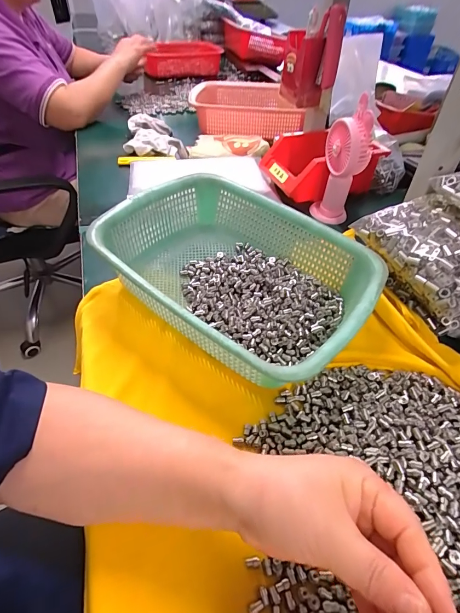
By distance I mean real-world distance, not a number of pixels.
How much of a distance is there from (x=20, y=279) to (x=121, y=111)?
0.79 m

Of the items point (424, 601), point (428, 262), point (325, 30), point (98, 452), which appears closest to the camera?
point (424, 601)

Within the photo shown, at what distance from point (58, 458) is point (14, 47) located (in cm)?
91.9

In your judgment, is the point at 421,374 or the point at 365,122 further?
the point at 365,122

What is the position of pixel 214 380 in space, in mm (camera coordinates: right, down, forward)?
(-15, 75, 352)

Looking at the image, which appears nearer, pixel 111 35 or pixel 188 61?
pixel 188 61

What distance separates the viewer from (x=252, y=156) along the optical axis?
0.71m

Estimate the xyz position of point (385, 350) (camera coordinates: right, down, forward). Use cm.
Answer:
(16.9, 4.7, 37.8)

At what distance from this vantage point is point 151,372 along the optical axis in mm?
354

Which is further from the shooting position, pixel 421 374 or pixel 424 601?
pixel 421 374

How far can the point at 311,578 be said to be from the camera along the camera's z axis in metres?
0.24

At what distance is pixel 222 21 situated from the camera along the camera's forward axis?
1.40 metres

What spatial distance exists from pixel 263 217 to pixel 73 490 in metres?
0.36

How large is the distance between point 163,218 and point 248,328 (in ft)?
0.65

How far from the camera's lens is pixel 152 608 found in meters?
0.23

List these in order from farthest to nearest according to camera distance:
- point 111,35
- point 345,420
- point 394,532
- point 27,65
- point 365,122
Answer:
1. point 111,35
2. point 27,65
3. point 365,122
4. point 345,420
5. point 394,532

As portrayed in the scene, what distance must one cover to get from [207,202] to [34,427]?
0.36 m

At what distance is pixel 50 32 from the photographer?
3.282 ft

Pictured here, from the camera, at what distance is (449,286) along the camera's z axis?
33.6 cm

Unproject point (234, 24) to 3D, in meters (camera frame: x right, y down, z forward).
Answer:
(0.018, -1.103, 1.361)

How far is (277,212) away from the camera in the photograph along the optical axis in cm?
44.5

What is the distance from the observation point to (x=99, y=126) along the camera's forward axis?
902mm

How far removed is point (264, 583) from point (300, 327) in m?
0.22
